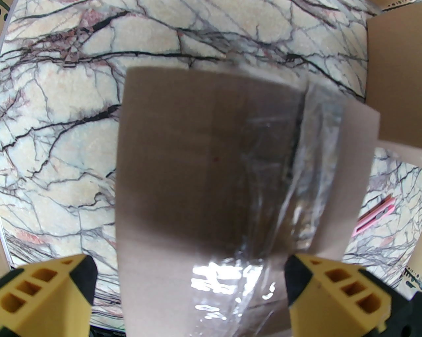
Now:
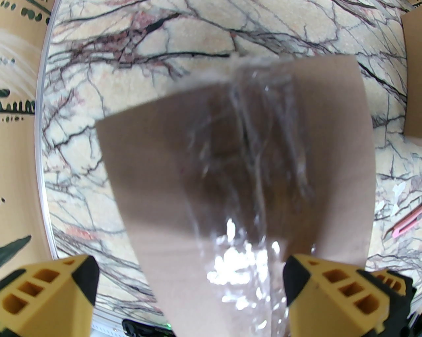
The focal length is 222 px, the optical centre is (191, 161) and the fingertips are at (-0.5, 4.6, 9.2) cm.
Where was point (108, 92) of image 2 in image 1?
[52, 93]
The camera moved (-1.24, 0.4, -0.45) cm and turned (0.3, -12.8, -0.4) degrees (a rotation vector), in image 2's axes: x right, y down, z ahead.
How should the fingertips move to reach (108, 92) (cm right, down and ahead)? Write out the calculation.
Match in image 1: (52, 93)
Lens distortion: small
With the camera's turn undone = (52, 93) rotated by (-0.3, 12.8, 0.4) degrees = (114, 100)
Parallax in y = 100 - 92 = 8 px, too small to triangulate
Estimated depth ~ 26.5 cm
Right of the camera ~ -10.9 cm
Down from the camera ~ -9.1 cm
From the fingertips = (right, down, depth) - fingertips = (-10.9, -9.1, 26.5) - (-0.5, 4.6, 9.2) = (-10.4, -13.7, 17.3) cm
If I closed now, would that point be between the fingertips? no
